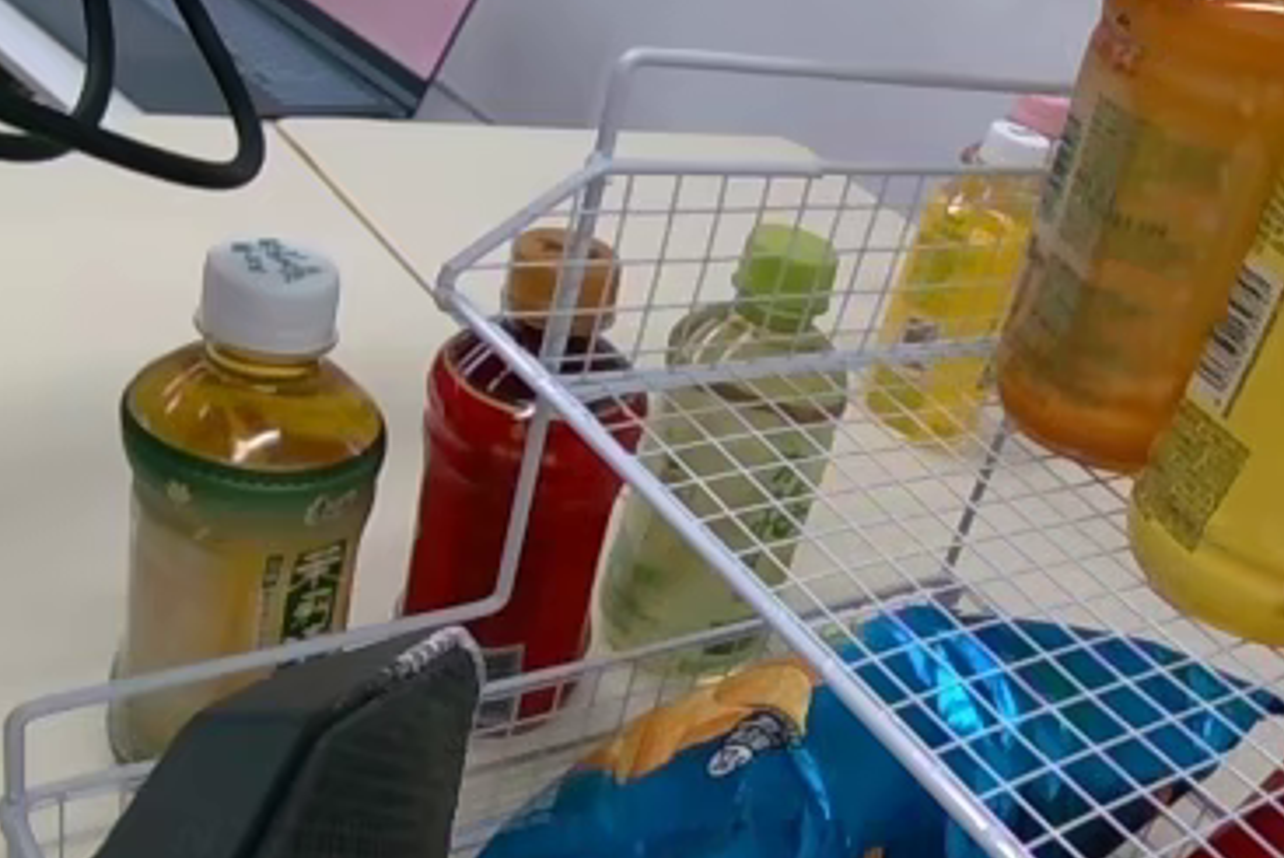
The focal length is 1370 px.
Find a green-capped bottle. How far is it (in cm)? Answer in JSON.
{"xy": [250, 436], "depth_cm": 31.0}
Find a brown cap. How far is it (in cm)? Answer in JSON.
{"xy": [523, 295], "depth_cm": 32.8}
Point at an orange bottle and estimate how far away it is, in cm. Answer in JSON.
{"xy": [1236, 15], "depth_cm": 27.8}
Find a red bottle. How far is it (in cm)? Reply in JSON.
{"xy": [474, 400], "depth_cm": 36.1}
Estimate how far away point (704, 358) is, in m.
0.42
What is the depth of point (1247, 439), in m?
0.28
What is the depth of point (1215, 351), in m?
0.28
